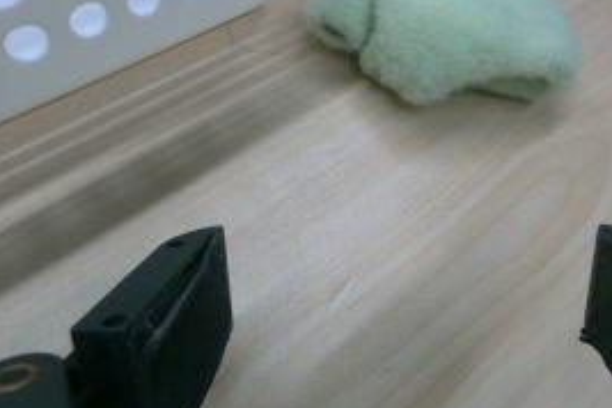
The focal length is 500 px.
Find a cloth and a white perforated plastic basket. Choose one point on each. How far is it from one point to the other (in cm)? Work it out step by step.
Cloth: pixel (443, 17), depth ~ 13.9 cm
White perforated plastic basket: pixel (21, 17), depth ~ 10.8 cm
Difference in the image plane ~ 9.7 cm
Depth difference = 13.9 - 10.8 = 3.1 cm
Straight-line distance = sqrt(difference in the image plane**2 + depth difference**2) = sqrt(9.7**2 + 3.1**2) = 10.2 cm
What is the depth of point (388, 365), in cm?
11.7
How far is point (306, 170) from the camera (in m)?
0.139
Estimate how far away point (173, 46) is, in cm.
14.9
